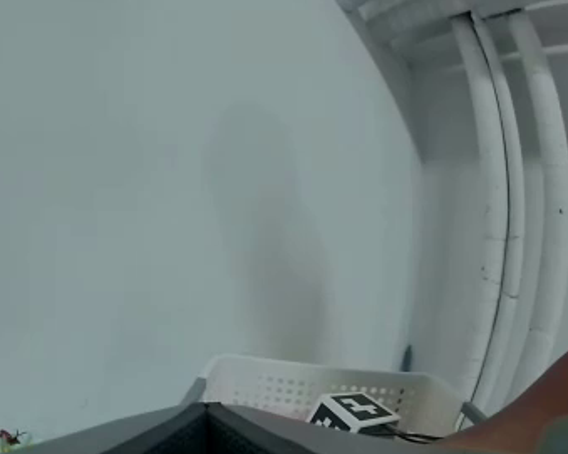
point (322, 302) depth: 62 cm
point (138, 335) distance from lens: 31 cm
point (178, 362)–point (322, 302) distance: 38 cm
